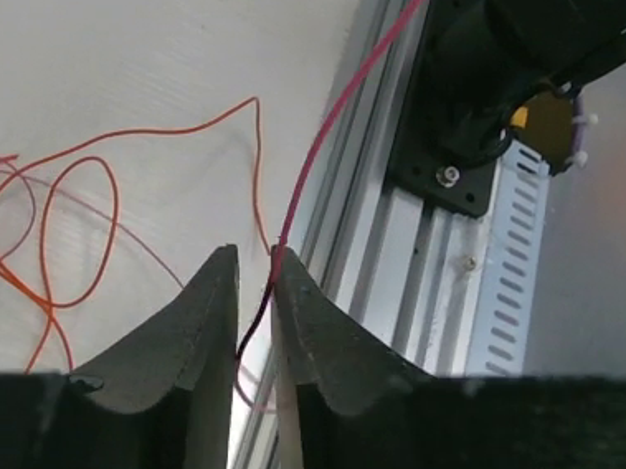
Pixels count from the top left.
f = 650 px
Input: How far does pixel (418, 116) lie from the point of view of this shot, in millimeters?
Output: 415 millimeters, roughly.
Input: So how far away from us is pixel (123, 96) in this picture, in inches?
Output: The depth is 13 inches.
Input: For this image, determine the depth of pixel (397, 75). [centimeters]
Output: 42 centimeters from the camera.
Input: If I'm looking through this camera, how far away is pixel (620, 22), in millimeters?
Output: Maybe 318 millimeters.
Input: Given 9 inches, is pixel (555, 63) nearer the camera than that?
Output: no
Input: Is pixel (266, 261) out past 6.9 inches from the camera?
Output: yes
